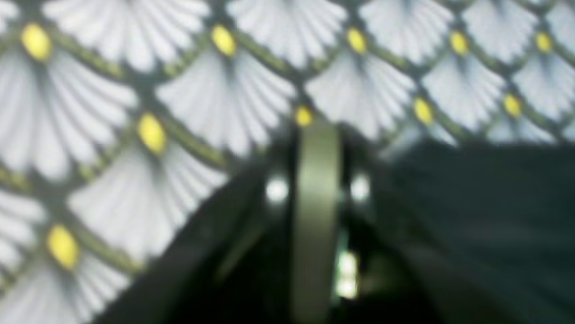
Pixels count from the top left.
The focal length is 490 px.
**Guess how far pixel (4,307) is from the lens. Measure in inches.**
3.4 inches

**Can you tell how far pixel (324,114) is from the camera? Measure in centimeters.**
11.7 centimeters

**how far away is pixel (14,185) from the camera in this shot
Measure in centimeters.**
9.0 centimeters

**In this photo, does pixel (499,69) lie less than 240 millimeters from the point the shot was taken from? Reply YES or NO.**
YES

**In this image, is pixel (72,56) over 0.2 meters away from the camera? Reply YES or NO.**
NO

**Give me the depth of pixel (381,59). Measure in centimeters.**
12.5 centimeters

